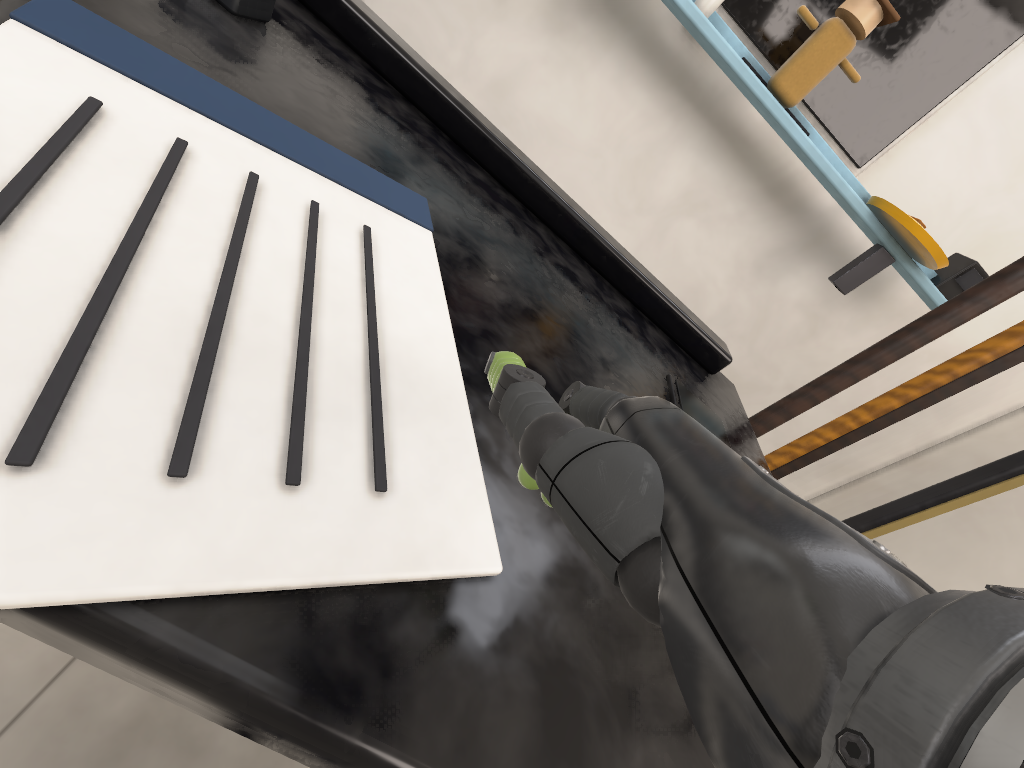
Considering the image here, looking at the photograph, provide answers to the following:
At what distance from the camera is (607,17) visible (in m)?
1.580

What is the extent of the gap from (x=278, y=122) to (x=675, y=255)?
6.408 feet

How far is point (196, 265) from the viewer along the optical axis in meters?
0.219

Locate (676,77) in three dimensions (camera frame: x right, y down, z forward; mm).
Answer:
(644, -1200, 1634)

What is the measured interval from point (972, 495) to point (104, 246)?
1733 mm

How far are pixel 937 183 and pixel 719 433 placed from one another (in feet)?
6.413

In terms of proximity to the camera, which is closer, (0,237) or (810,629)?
(810,629)

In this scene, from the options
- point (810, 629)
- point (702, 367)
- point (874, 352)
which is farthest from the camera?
point (874, 352)

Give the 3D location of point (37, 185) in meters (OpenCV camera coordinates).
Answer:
(-0.218, -0.091, 0.192)

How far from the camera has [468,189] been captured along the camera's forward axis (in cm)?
57.1

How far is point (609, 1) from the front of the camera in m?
1.554

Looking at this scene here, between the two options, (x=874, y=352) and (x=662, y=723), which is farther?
(x=874, y=352)

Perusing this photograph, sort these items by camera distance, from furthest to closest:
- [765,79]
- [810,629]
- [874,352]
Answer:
[765,79]
[874,352]
[810,629]

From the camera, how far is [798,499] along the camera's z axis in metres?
0.084

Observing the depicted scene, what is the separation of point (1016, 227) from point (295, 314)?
264.5 cm

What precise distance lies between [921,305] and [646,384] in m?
2.184

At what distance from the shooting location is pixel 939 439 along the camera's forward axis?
2227mm

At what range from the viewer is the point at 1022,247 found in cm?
170.4

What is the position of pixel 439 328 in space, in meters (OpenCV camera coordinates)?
(-0.056, -0.043, 0.321)

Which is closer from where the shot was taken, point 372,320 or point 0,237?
point 0,237

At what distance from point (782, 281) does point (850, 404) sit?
0.837 metres

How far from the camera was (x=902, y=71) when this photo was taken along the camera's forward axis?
1.412 m

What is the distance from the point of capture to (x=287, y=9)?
55.2 centimetres
